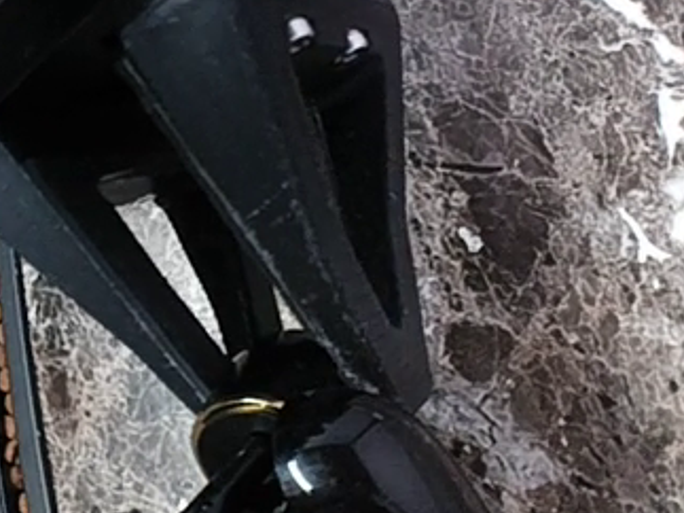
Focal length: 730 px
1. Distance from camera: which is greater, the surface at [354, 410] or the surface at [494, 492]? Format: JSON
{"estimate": "surface at [494, 492]"}
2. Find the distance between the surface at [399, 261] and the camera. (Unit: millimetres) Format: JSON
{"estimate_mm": 125}
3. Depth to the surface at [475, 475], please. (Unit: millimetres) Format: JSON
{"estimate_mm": 174}
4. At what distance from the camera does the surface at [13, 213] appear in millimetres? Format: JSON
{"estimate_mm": 112}
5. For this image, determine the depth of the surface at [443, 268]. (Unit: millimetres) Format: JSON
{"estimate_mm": 190}
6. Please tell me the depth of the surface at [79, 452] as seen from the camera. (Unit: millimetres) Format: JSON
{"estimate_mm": 200}
